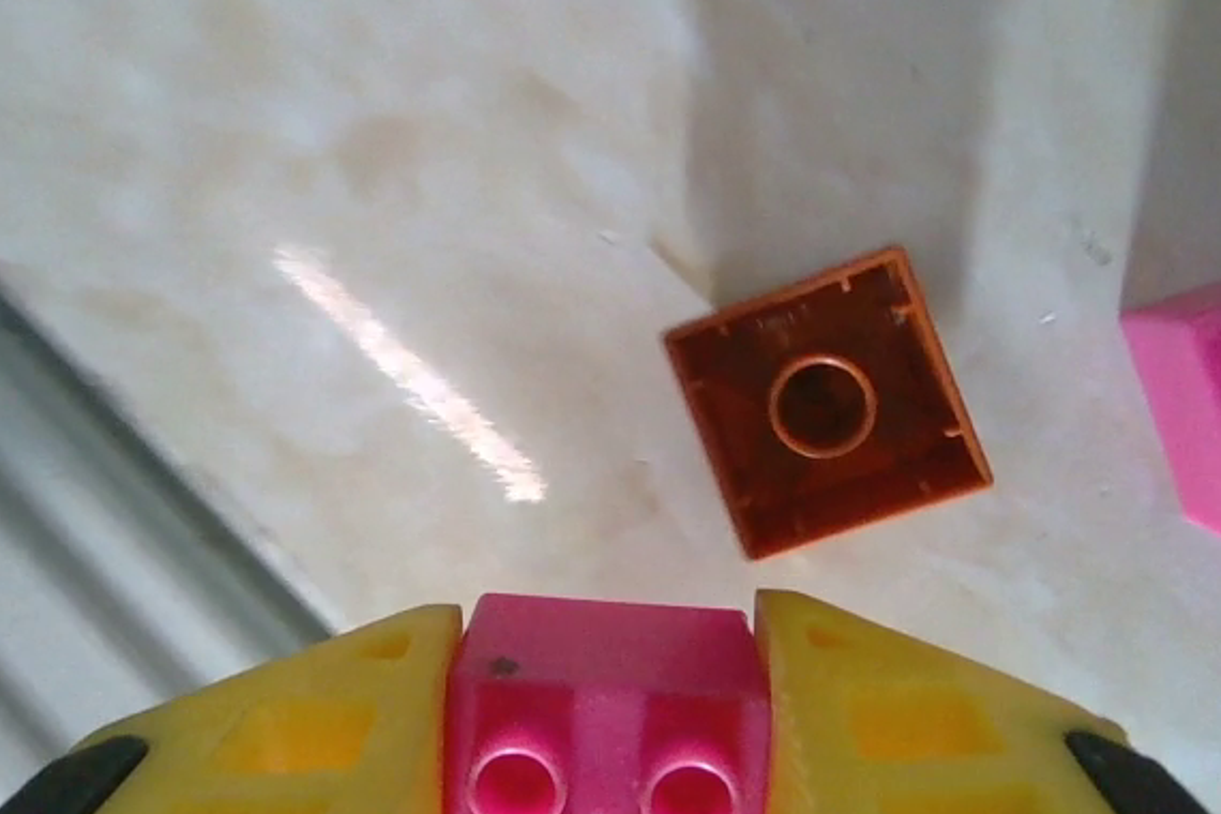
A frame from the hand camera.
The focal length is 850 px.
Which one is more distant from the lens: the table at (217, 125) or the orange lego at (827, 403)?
table
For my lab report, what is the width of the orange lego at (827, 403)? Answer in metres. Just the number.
0.034
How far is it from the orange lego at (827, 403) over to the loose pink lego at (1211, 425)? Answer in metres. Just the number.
0.046
